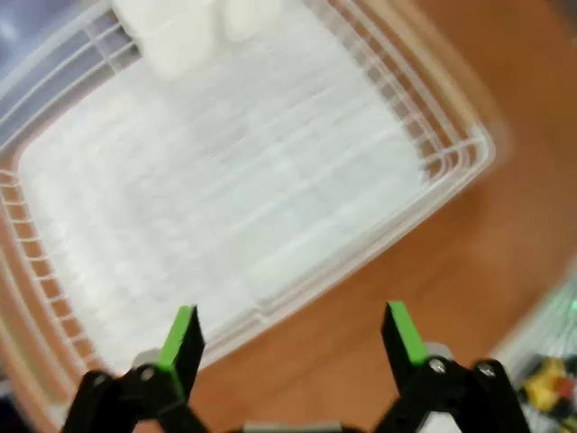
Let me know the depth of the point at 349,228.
35.3 centimetres

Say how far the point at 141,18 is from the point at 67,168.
20.6 centimetres

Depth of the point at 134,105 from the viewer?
34.3 centimetres

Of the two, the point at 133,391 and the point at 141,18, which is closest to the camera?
the point at 133,391

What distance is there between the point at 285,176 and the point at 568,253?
46.9 centimetres

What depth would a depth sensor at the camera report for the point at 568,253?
38.8 centimetres

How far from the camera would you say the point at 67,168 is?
32.9 centimetres

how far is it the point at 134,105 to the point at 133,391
34.8 centimetres

